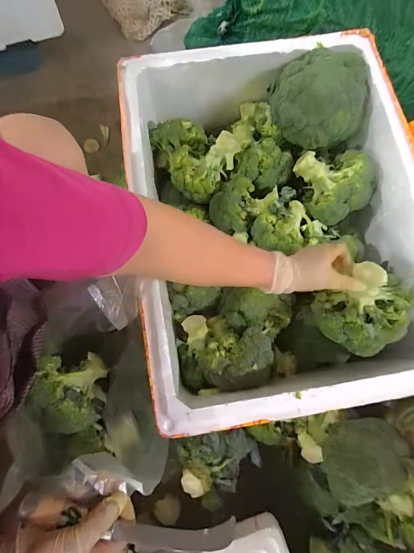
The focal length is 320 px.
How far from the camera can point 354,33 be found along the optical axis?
0.554 m

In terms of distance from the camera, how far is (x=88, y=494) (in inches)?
12.13

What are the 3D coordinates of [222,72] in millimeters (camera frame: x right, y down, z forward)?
(27, -354, 558)

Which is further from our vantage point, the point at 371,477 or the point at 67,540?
the point at 371,477

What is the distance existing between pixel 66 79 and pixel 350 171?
2.551 ft

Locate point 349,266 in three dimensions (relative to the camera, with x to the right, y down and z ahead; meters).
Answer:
(0.201, -0.014, 0.455)

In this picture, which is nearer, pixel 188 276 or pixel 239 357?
pixel 188 276

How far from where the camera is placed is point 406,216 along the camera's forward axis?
1.727 feet

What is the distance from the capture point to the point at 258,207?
57.6 cm

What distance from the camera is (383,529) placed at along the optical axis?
53.5 centimetres

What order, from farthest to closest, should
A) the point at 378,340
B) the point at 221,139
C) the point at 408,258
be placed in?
the point at 221,139, the point at 408,258, the point at 378,340

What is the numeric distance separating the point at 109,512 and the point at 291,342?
0.382 metres

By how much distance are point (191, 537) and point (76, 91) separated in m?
0.987

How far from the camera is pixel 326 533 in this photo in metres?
0.609

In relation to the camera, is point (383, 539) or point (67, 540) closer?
point (67, 540)

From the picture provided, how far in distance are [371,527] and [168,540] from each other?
433 mm

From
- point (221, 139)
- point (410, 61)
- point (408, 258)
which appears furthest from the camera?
point (410, 61)

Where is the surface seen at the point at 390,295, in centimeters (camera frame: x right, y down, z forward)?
(27.2, 2.8, 47.7)

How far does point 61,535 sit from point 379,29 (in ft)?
2.963

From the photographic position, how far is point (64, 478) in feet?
1.001

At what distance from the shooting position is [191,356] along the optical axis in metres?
0.548

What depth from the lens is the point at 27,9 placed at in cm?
65.3

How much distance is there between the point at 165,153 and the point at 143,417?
502mm
